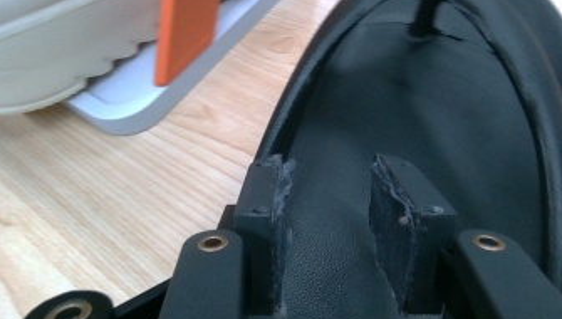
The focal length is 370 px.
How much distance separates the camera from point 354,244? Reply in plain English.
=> Measured from the camera, point 354,244 is 13.1 cm away.
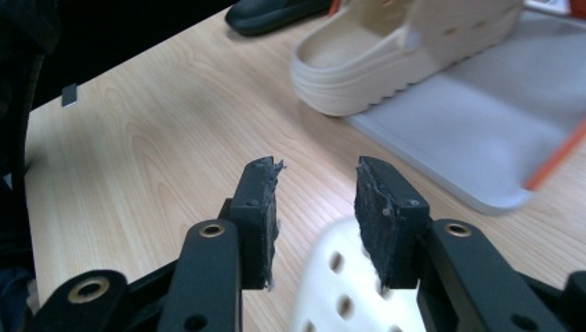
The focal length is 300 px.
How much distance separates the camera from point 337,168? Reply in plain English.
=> Measured from the camera, point 337,168 is 26.8 cm away.
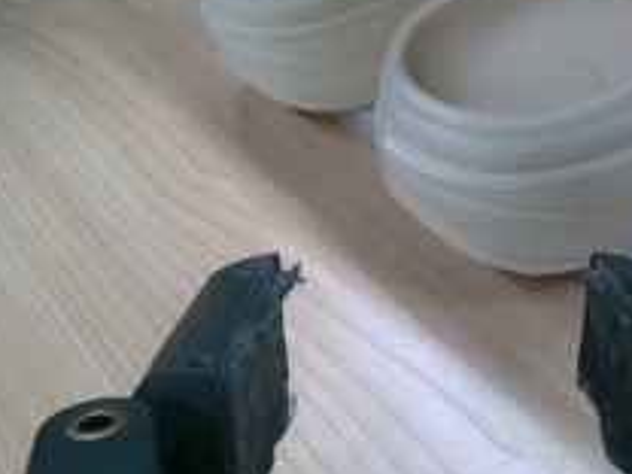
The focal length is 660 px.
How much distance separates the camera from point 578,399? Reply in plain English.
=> Measured from the camera, point 578,399 is 17.6 cm away.
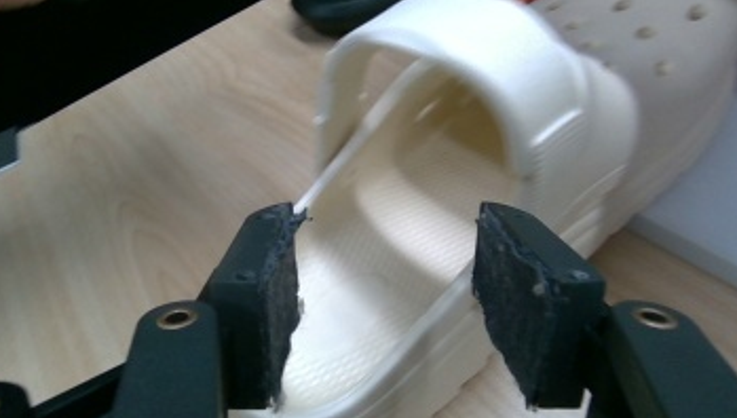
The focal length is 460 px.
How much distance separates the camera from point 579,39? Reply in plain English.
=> Measured from the camera, point 579,39 is 18.3 cm away.
